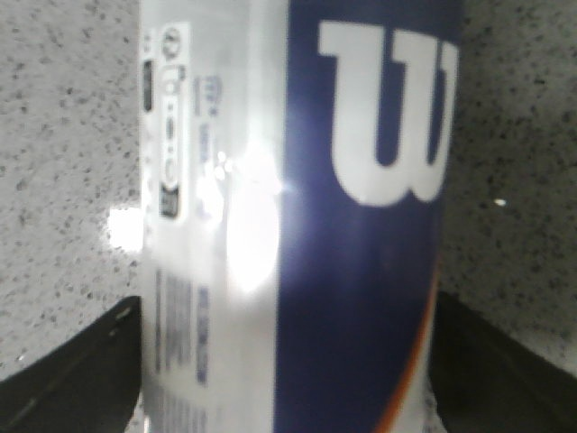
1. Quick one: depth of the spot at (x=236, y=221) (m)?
approx. 0.072 m
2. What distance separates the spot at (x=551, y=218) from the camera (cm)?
approx. 14.4 cm
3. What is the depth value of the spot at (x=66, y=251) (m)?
approx. 0.166 m
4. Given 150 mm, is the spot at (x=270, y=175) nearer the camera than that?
yes
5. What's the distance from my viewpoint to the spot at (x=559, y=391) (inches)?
approx. 2.8 in
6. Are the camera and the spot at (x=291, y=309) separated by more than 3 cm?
yes
